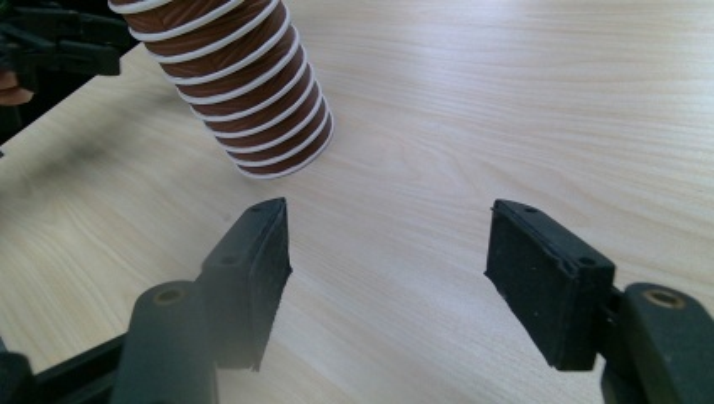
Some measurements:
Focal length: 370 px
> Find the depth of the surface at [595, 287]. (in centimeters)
Somewhere near 6.9 cm.
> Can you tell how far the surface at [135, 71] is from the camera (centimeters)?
47.5 cm, roughly.
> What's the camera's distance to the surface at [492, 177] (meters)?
That's 0.218 m.
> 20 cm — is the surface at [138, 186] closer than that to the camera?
No.
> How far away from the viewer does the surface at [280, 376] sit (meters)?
Estimated at 0.183 m.
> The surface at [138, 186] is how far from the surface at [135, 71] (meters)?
My estimate is 0.244 m.
